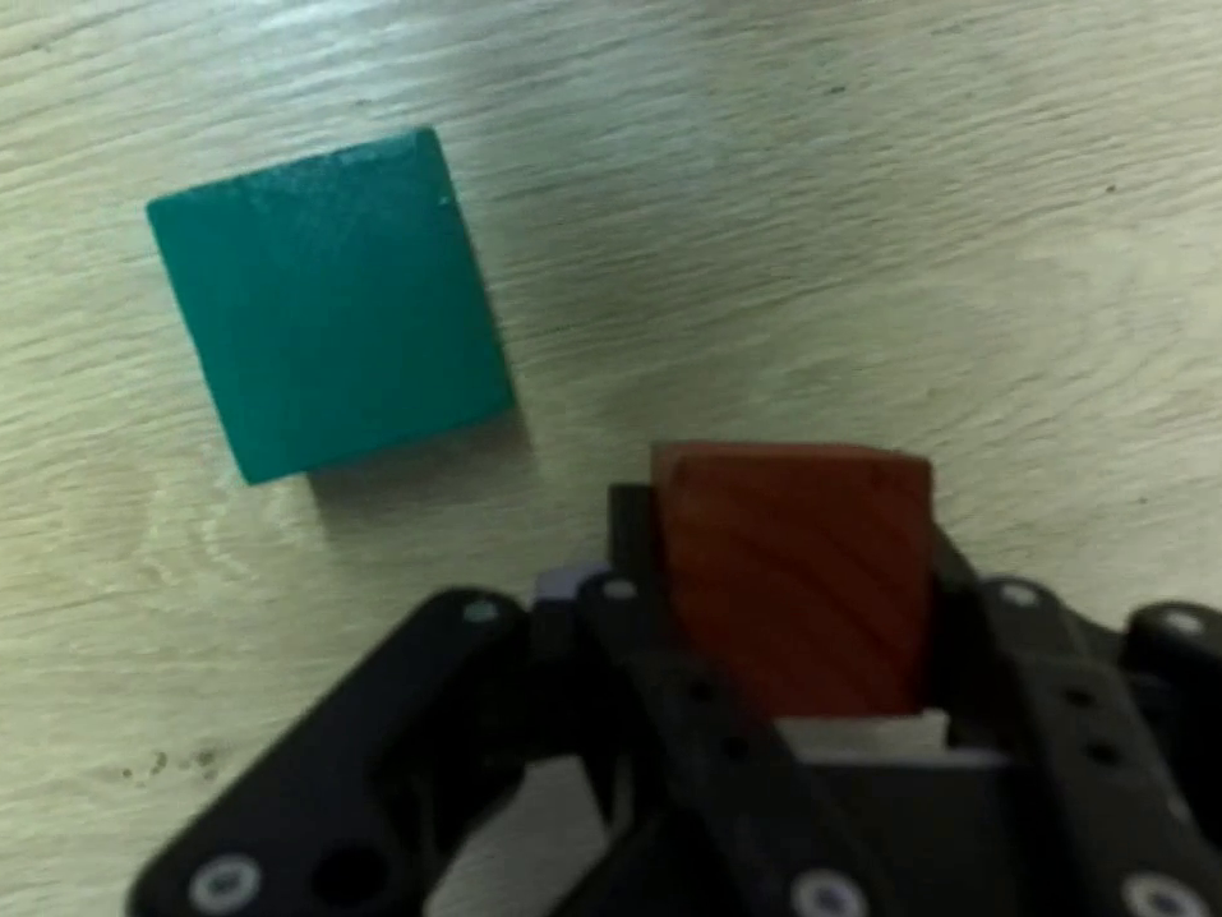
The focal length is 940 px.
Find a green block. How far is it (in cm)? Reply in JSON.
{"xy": [336, 307], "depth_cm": 15.7}
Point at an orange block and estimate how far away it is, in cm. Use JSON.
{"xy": [797, 588], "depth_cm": 13.8}
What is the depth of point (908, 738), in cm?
24.3
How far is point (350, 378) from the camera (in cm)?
16.0
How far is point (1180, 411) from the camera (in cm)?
24.0
